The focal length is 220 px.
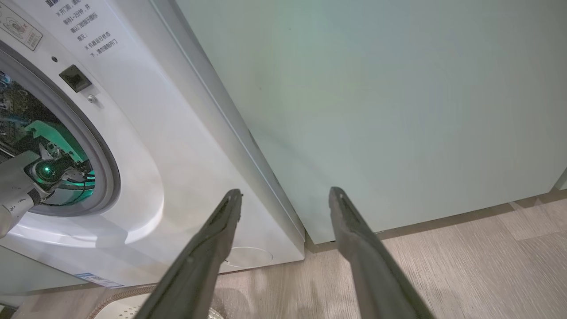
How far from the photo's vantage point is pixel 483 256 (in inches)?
14.99

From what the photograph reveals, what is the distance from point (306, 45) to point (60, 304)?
1.12 meters

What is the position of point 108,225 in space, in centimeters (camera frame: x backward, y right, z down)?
(-39.0, -32.2, 11.8)

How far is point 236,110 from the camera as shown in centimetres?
22.8

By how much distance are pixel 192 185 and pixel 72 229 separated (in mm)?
317

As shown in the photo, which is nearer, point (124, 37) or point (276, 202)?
point (124, 37)

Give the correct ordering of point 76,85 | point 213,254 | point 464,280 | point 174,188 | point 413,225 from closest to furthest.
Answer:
point 213,254
point 76,85
point 174,188
point 464,280
point 413,225

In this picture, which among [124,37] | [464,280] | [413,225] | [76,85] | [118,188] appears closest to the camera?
[124,37]

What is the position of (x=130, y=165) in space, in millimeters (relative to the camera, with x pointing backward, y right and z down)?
(-286, -204, 5)

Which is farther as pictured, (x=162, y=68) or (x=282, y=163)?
(x=282, y=163)

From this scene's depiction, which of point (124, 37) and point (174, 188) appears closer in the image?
point (124, 37)

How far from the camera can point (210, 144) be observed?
240mm

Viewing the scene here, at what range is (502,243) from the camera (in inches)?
15.07

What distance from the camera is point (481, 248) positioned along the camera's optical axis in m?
0.39

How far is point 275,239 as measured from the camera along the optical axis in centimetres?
39.6

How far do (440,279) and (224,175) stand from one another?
16.66 inches

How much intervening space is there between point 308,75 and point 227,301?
51.6 centimetres

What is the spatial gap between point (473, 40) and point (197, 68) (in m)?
0.25

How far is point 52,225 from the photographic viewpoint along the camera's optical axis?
0.39m

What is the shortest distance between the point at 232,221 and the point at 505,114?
32.1 centimetres

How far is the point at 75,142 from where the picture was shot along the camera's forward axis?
0.896 feet

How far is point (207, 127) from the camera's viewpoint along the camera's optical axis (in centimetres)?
22.8

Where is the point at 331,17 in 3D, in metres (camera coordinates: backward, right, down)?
(-0.168, 0.038, -0.114)
